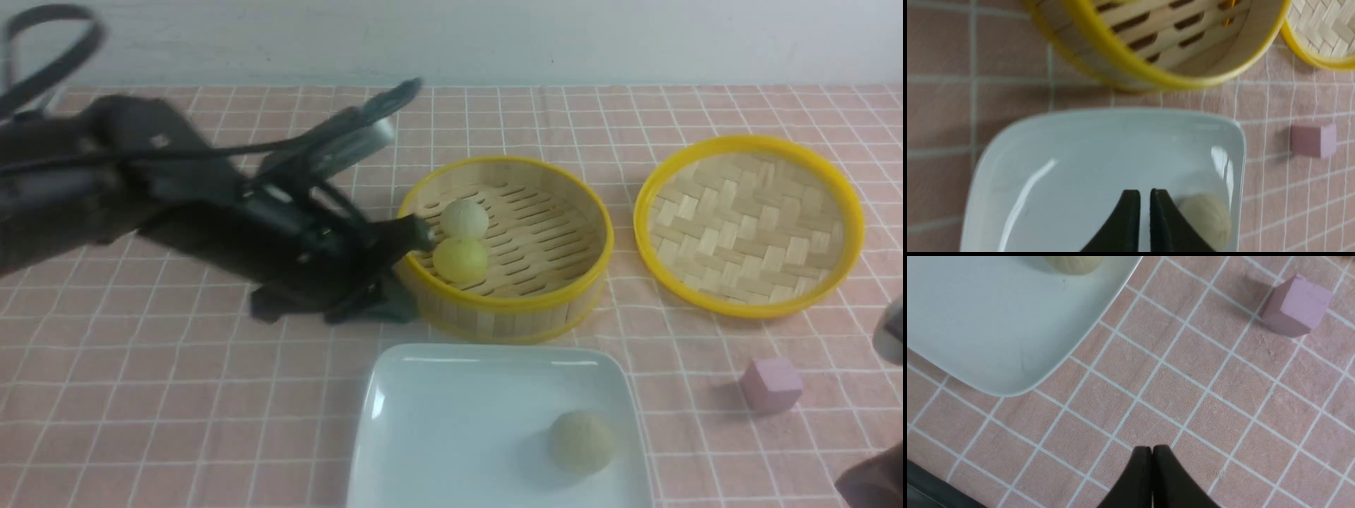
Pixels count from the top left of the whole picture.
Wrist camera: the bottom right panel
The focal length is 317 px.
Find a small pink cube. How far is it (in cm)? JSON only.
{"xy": [1295, 304], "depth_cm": 25.5}
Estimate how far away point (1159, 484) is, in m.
0.091
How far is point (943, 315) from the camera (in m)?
0.272
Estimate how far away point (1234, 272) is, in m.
0.289
